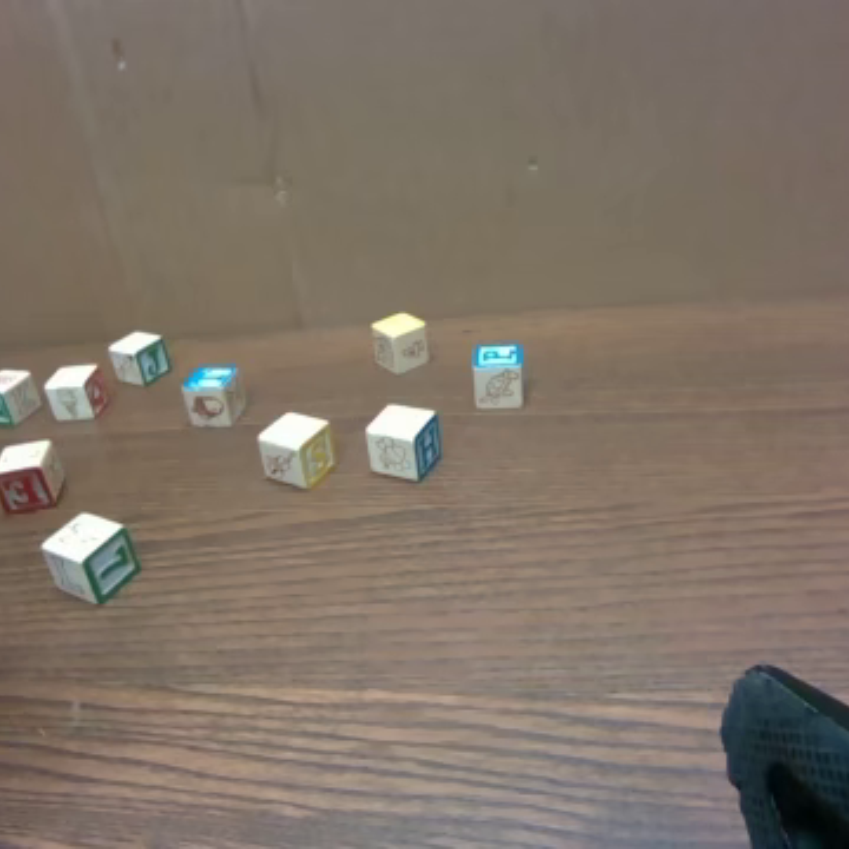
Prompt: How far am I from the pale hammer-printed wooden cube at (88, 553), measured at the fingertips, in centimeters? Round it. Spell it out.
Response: thirty centimetres

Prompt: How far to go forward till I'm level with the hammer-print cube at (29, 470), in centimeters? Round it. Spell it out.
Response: thirty-two centimetres

